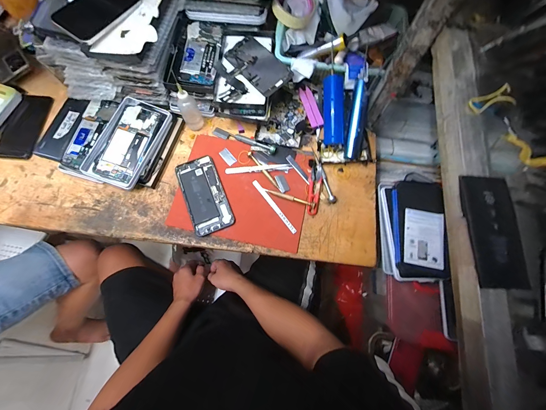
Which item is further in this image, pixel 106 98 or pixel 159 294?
pixel 159 294

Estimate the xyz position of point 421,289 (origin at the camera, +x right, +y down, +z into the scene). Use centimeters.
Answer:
(27.0, 15.3, 45.0)

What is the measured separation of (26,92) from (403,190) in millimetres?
837

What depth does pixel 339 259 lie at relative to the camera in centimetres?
45.3

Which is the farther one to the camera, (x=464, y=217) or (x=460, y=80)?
(x=460, y=80)

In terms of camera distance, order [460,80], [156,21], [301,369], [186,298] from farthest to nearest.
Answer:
[186,298]
[156,21]
[301,369]
[460,80]

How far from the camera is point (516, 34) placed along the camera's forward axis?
27.8 centimetres

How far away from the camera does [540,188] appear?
0.794ft

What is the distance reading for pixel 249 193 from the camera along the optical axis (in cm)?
48.5

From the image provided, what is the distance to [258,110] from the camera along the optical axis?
485 millimetres

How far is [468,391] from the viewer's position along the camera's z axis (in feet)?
0.730

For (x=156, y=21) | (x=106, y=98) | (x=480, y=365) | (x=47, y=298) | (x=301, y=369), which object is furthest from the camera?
(x=47, y=298)

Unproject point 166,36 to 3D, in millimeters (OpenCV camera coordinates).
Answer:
(-202, -318, 468)

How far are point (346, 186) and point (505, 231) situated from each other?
0.278m

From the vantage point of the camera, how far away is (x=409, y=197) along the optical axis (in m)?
0.469

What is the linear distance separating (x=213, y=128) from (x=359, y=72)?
31.6 cm

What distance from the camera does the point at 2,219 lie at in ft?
1.538

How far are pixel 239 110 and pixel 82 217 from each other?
36.5 cm

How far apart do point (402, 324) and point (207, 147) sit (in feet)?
1.707

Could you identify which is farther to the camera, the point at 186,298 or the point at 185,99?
the point at 186,298

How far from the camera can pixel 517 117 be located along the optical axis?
279 mm

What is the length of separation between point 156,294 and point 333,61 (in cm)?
66.7

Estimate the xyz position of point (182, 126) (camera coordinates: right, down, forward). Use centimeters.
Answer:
(-19.4, -16.9, 53.1)
